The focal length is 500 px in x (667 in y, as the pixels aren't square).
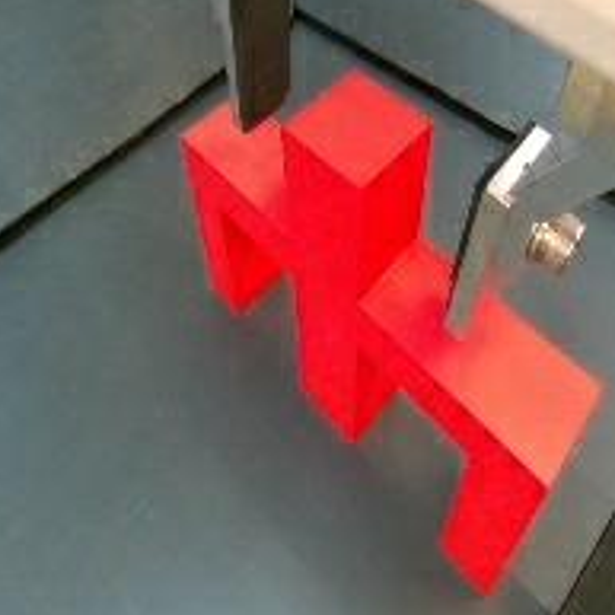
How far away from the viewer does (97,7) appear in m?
0.285

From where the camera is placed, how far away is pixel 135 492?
197 mm

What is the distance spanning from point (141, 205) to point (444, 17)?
0.643 ft

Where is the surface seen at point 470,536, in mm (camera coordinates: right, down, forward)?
(53, 56, 161)

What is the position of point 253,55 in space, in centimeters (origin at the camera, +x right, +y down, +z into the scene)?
(-1.4, -4.8, 12.7)

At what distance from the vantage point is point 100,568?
0.183 metres

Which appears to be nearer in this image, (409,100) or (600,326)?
(600,326)

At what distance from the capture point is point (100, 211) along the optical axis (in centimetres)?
27.6

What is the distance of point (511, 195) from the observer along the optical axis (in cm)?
10.6

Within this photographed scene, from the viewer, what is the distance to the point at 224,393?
0.216m

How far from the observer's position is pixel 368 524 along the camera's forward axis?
0.186 meters

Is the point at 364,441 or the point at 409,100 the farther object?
the point at 409,100

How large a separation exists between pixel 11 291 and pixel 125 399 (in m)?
0.084

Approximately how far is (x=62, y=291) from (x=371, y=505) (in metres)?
0.168

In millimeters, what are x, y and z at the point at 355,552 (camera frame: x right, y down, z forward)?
(17, 66, 181)

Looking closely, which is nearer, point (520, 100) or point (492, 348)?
point (492, 348)

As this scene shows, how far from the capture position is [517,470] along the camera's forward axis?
0.125 meters

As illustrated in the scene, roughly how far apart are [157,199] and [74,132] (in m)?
0.055

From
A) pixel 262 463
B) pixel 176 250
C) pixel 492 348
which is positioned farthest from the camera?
pixel 176 250

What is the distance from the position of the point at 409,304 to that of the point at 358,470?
0.069 m

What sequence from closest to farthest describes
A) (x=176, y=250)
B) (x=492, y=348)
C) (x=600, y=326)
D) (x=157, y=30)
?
(x=492, y=348) < (x=600, y=326) < (x=176, y=250) < (x=157, y=30)

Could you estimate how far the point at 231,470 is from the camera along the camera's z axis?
0.199m

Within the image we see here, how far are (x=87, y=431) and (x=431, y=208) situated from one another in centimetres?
18.5
